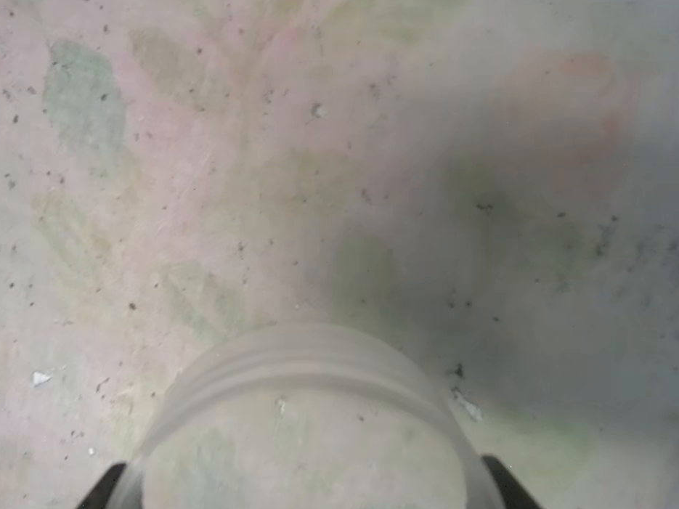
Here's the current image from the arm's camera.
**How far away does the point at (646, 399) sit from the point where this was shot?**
0.157 m, roughly.

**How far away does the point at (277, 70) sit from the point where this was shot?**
0.161 m, roughly.

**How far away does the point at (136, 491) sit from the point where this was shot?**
0.096 m, roughly.

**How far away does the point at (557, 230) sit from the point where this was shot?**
0.156 m, roughly.

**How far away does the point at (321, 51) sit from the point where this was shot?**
0.159 m, roughly.

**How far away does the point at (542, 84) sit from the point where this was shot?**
0.154 m, roughly.

